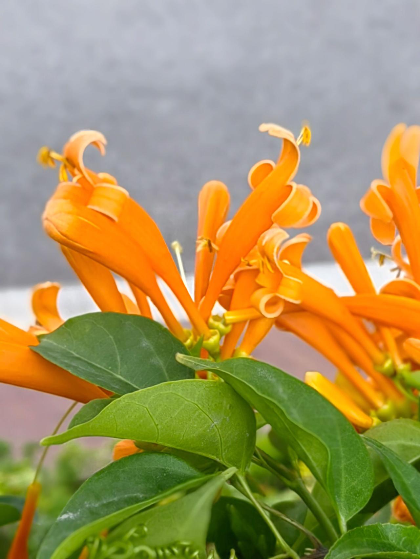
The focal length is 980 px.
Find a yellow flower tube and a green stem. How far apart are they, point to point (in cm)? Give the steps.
Yellow flower tube: pixel (339, 399), depth ≈ 27.4 cm
Green stem: pixel (299, 491), depth ≈ 24.0 cm
Gap across the image ≈ 2.3 cm
Depth gap = 27.4 − 24.0 = 3.4 cm
Total distance = √(gap across the image² + depth gap²) = √(2.3² + 3.4²) = 4.1 cm
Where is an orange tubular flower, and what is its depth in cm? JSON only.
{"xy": [127, 226], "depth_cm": 25.6}
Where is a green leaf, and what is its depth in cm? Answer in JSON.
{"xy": [179, 421], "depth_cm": 21.5}
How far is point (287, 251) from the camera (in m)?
0.280
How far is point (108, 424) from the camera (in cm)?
20.9
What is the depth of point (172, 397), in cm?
21.3
